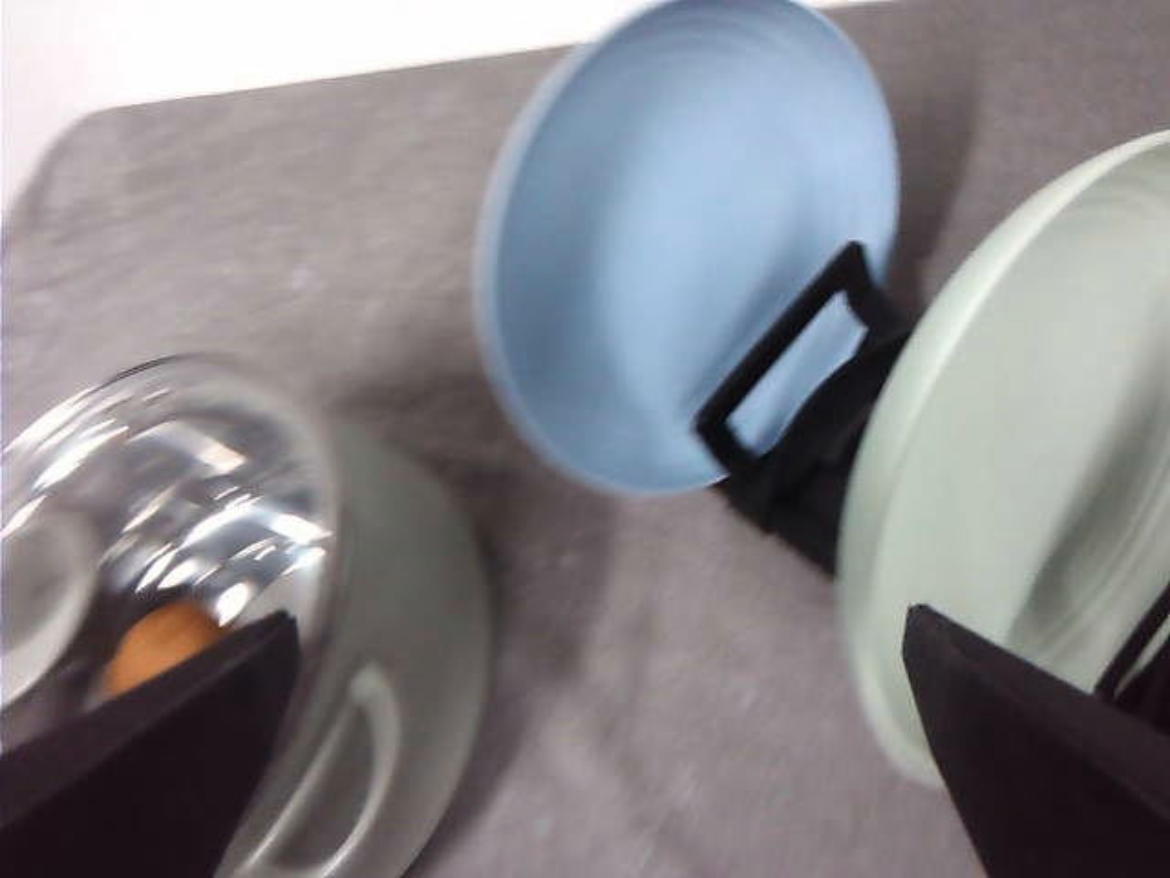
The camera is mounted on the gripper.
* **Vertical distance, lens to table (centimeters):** 36.6
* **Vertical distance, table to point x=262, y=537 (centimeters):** 5.4
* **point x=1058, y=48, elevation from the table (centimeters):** 0.0
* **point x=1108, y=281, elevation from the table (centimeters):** 11.6
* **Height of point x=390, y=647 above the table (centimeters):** 11.0
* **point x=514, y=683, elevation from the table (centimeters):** 0.0
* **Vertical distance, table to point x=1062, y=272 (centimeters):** 13.6
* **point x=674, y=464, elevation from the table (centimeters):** 4.0
